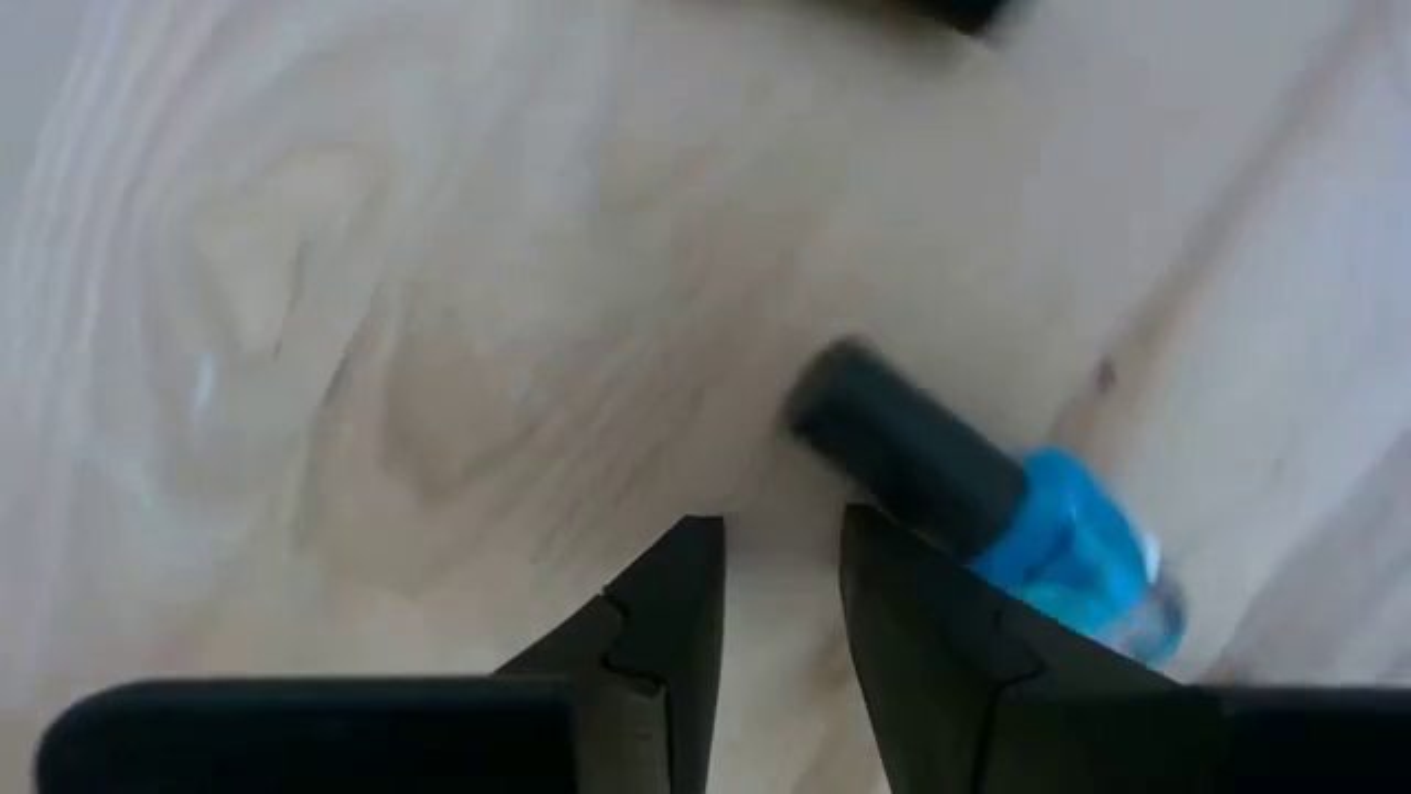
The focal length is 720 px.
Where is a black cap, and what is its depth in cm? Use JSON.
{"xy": [938, 475], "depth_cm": 9.2}
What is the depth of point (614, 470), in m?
0.105
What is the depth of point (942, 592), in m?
0.075
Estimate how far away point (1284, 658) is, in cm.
11.5
